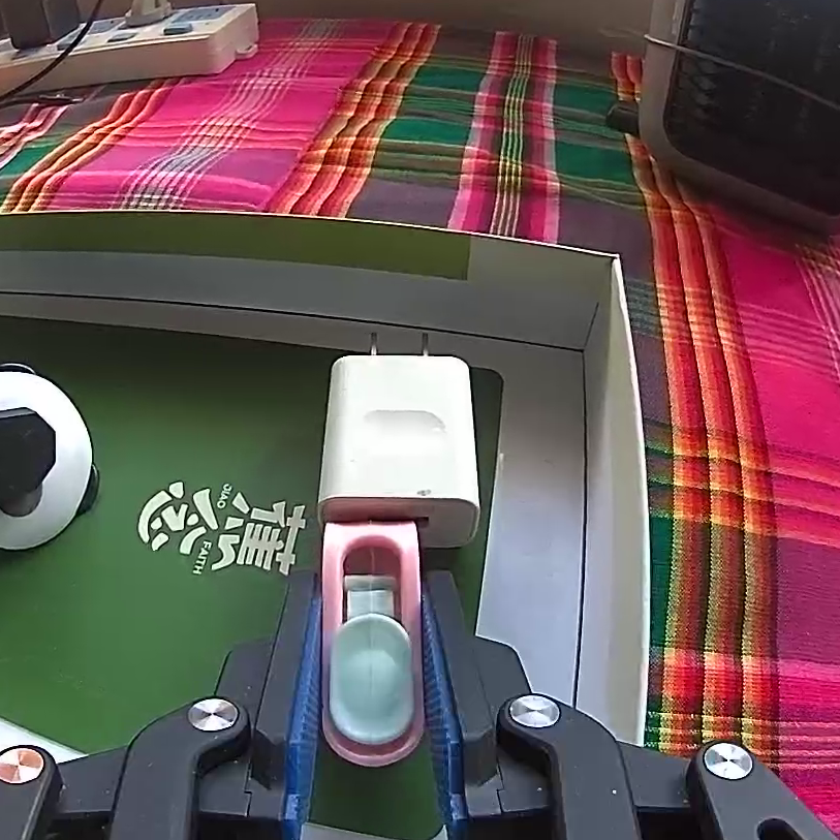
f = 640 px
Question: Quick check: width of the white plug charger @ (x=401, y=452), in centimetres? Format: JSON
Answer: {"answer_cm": 3.2}

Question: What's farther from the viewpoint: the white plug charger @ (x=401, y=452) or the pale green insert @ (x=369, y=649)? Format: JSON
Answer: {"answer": "white plug charger"}

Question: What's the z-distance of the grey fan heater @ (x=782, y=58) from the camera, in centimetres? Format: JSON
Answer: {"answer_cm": 17.3}

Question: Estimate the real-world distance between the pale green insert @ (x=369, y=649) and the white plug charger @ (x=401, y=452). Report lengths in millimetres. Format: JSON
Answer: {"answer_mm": 42}

